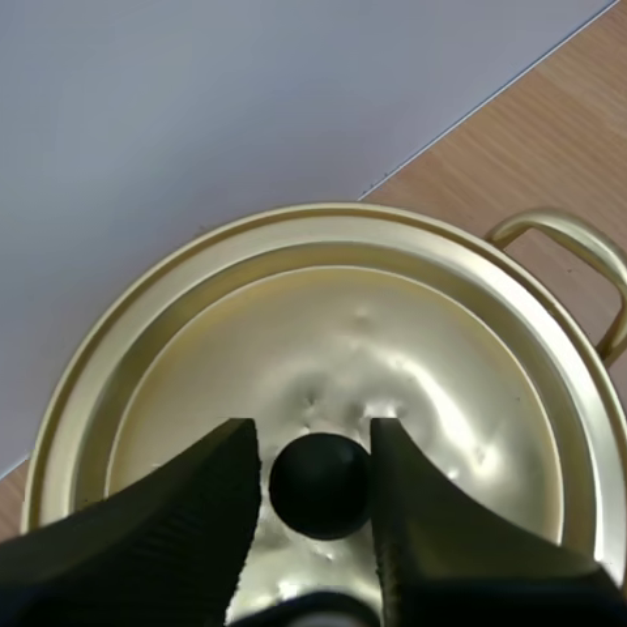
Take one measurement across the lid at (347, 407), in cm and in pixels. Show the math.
True size ≈ 16.1 cm
Edges: (45, 418), (617, 399)
Apparent size = √((617 − 45)² + (418 − 399)²) = 572 px
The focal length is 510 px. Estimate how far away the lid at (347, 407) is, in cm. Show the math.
Distance = focal length × true size ÷ apparent size = 510 × 16.1 ÷ 572 = 14.4 cm
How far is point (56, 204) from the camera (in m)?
0.136
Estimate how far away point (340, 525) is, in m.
0.118
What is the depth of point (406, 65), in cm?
20.0
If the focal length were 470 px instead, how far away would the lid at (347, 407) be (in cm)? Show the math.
Distance = focal length × true size ÷ apparent size = 470 × 16.1 ÷ 572 = 13.2 cm
